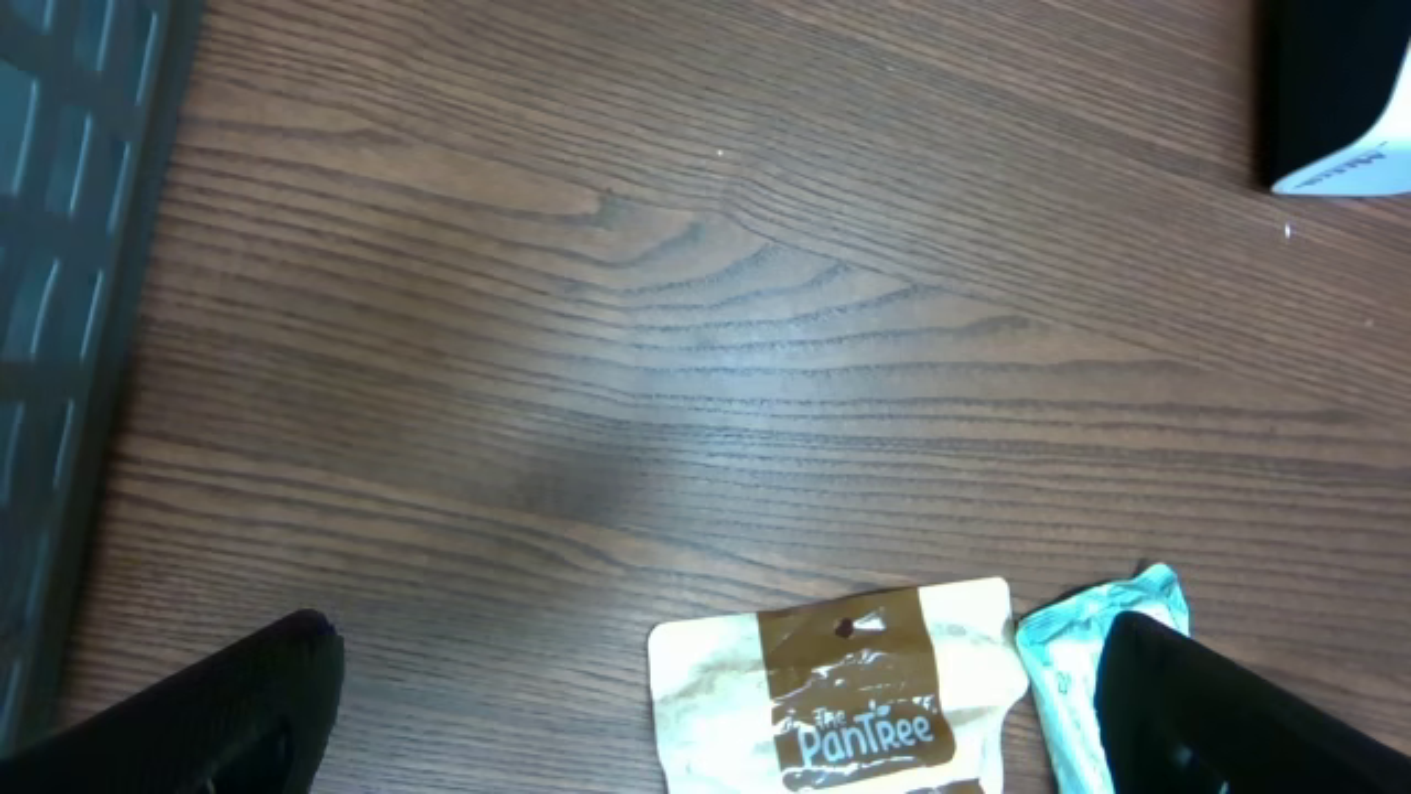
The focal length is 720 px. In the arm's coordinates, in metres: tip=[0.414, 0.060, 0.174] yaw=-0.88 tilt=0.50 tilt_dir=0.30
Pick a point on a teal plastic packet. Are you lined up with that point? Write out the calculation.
Teal plastic packet: pixel (1061, 636)
Where the gripper would land: (606, 489)
Gap right in the image ≈ 0.193 m
Gap up in the image ≈ -0.065 m
Image right, in the arm's axes = (cos(yaw), sin(yaw)) = (cos(-0.88), sin(-0.88)) = (0.637, -0.771)
Image up, in the arm's axes = (-sin(yaw), cos(yaw)) = (0.771, 0.637)
Move = gap right · image right + gap up · image up = 0.193 · (0.637, -0.771) + (-0.065) · (0.771, 0.637) = (0.073, -0.190) m
New position = tip + move = (0.414, 0.060) + (0.073, -0.190) = (0.487, -0.130) m
Distance to move = √(0.073² + (-0.190)²) = 0.204 m
Lined up (within 0.02 m)? 0.204 ≥ 0.02, so no
